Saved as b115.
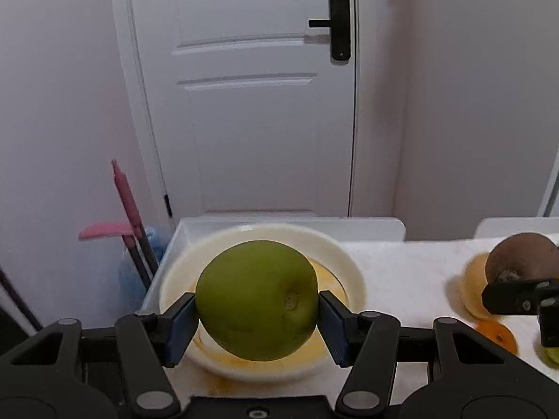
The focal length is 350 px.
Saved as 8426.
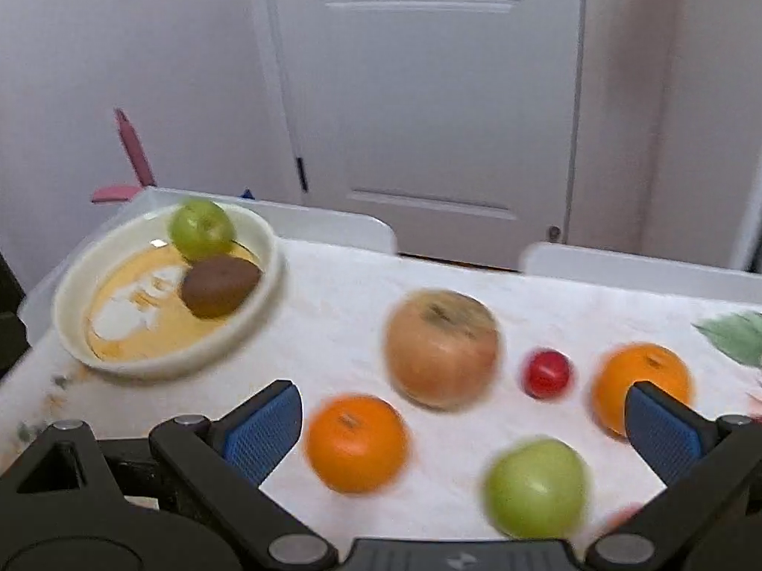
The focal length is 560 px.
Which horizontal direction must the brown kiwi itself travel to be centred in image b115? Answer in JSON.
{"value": "left"}
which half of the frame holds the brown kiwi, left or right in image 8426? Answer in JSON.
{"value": "left"}
